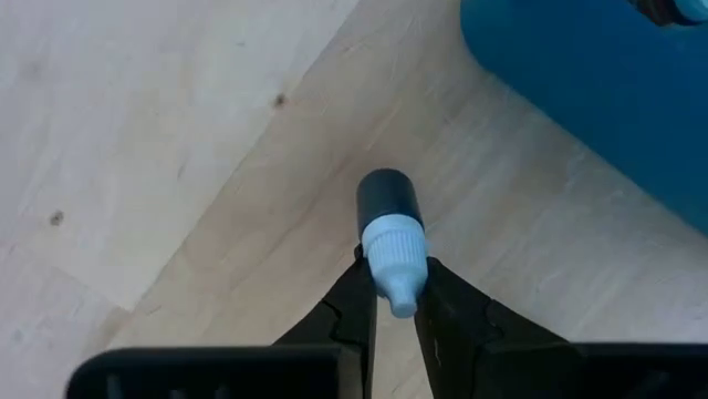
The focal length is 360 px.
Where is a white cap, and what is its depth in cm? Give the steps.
Location: (394, 245)
Edges: (388, 215), (408, 316)
Size in pixels = √((408 - 388)² + (316 - 215)²) = 103 px
Physical size ≈ 2.7 cm
Depth = focal length × physical size / size in pixels = 360 × 2.7 / 103 = 9.4 cm
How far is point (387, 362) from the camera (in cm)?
13.1
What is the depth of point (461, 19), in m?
0.109
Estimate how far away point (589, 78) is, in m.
0.115
